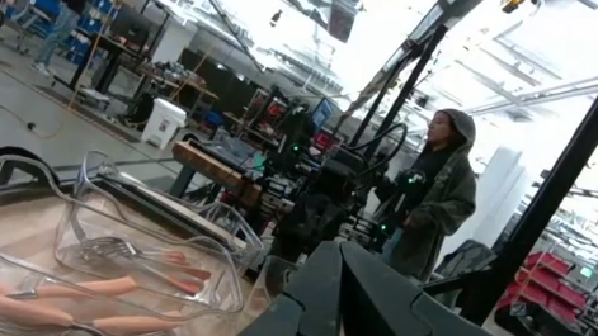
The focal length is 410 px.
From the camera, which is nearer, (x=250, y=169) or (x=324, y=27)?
(x=250, y=169)

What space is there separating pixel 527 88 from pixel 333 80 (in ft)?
7.604

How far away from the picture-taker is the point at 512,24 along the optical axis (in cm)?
347.3

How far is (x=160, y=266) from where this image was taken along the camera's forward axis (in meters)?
0.579

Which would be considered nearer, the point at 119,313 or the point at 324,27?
the point at 119,313

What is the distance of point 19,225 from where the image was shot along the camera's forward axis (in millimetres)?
505

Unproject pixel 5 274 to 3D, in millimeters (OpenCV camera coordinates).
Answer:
(-296, 108, 408)

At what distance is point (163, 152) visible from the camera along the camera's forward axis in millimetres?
5251

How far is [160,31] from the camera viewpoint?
5504mm

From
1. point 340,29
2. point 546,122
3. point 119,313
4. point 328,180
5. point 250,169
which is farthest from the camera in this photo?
point 340,29

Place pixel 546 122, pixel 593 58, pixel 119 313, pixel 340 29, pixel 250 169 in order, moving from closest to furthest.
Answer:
1. pixel 119 313
2. pixel 250 169
3. pixel 593 58
4. pixel 546 122
5. pixel 340 29

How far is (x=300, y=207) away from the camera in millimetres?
622

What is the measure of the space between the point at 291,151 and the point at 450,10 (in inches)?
55.91

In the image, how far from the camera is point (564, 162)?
725mm

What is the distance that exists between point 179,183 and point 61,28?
14.818 feet

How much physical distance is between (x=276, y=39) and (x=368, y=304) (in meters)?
5.741

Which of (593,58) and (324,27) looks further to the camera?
(324,27)

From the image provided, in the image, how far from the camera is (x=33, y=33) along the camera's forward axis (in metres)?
5.366

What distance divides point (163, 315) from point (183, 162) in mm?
1393

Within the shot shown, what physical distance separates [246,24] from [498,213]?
399.1 cm

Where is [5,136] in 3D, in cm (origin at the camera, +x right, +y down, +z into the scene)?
(-224.5, -24.1, 315.6)

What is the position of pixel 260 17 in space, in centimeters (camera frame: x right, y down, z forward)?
(-50.5, -199.3, 554.5)

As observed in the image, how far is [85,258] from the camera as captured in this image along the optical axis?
511 millimetres
